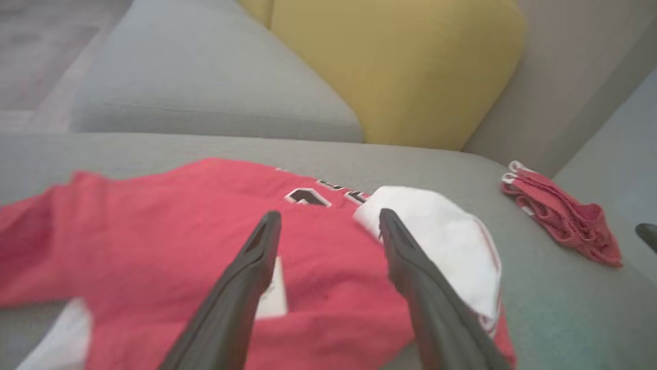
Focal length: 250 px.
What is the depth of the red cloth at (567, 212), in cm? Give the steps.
Physical size ≈ 6.2 cm
Edges: (554, 238), (575, 199)
Size in the image = √((575 - 554)² + (238 - 199)²) = 44 px
Depth = focal length × physical size / size in the image = 250 × 6.2 / 44 = 35.2 cm
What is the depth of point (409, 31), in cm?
53.7
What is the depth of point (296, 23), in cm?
99.9
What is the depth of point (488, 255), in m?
0.186
